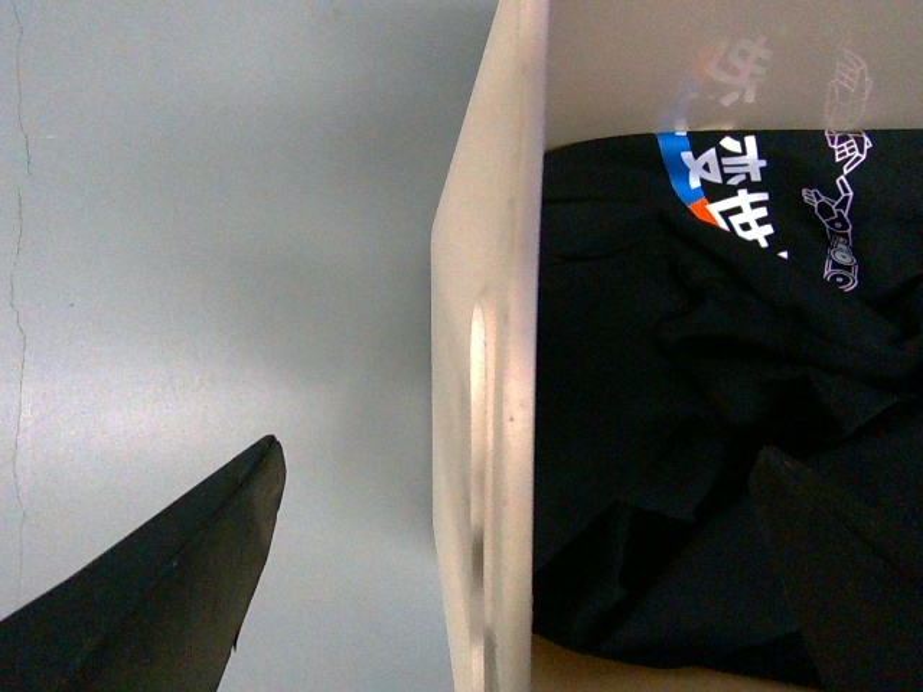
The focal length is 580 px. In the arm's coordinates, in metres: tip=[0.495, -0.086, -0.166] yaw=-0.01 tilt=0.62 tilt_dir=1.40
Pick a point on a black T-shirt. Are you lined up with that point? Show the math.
Black T-shirt: at (692, 389)
Spot straight below the gripper: (429, 421)
Offset right in the image ~ 0.128 m
Offset up in the image ~ 0.019 m
Image right, in the arm's axes = (cos(yaw), sin(yaw)) = (cos(-0.01), sin(-0.01)) = (1.000, -0.010)
Image up, in the arm's axes = (-sin(yaw), cos(yaw)) = (0.010, 1.000)
Move = offset right * image right + offset up * image up = 0.128 * (1.000, -0.010) + 0.019 * (0.010, 1.000) = (0.128, 0.018) m
Target = tip + move = (0.495, -0.086) + (0.128, 0.018) = (0.623, -0.068) m
Length of the move = sqrt(0.128**2 + 0.018**2) = 0.129 m
Lined up (within 0.02 m)? 0.129 >= 0.02, so no
